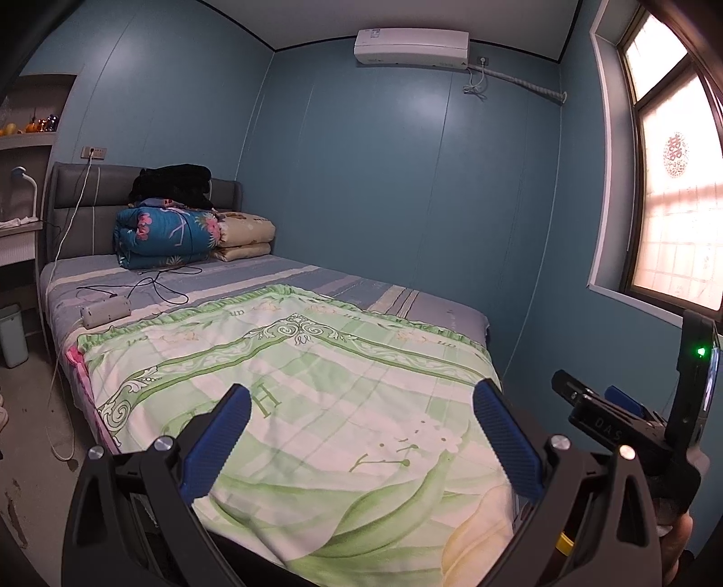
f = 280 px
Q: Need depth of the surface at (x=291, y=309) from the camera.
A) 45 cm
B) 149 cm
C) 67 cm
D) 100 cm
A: D)
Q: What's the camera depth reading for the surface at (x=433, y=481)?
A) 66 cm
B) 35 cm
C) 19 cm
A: B)
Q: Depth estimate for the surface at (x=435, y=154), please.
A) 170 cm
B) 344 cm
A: A)
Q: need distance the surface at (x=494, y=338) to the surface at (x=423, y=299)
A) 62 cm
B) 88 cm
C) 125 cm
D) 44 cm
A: A)
